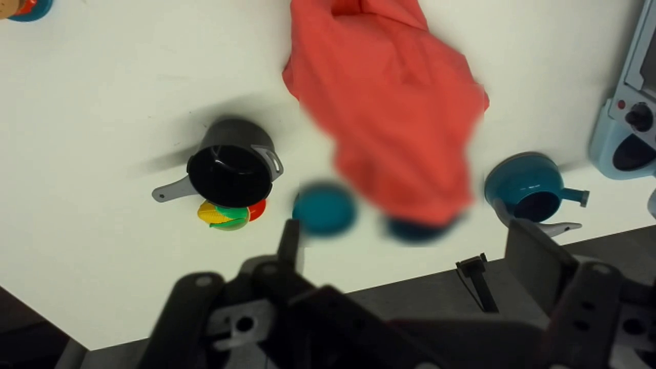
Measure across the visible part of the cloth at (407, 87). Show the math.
Actual span ≈ 20.3 cm
Opposite edges: (331, 135), (462, 54)
Span in the image = sqrt((462 - 331)^2 + (135 - 54)^2) = 154 px
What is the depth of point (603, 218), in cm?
74.6
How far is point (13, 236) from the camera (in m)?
0.68
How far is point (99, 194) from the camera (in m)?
0.63
